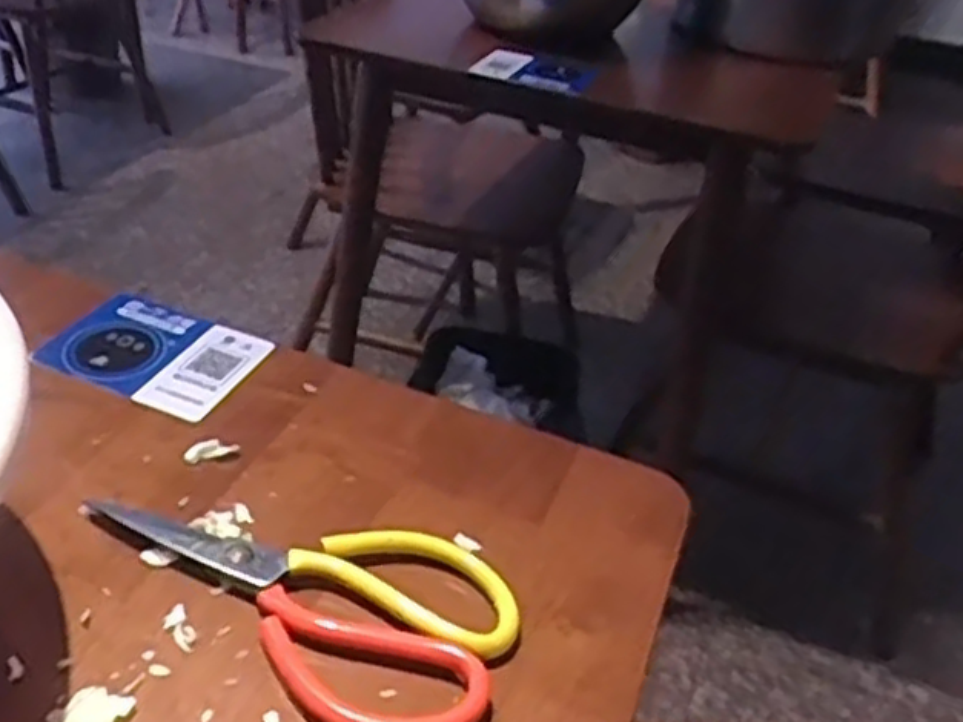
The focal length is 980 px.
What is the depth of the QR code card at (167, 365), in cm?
62.1
